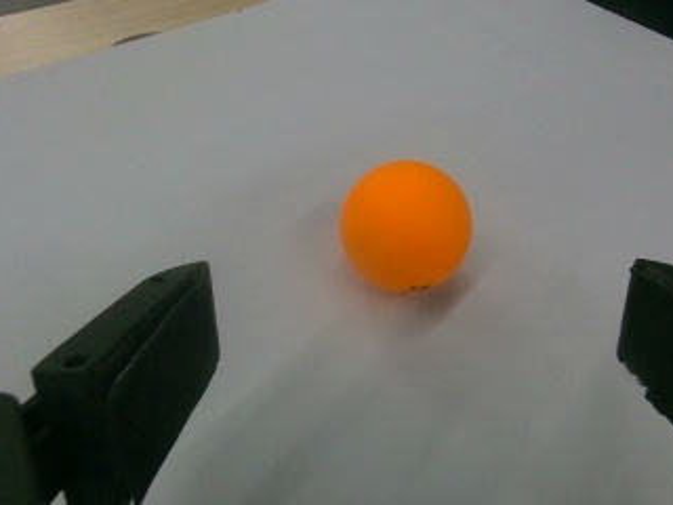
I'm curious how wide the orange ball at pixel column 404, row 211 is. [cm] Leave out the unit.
3.8
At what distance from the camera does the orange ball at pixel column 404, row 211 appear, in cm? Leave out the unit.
12.6
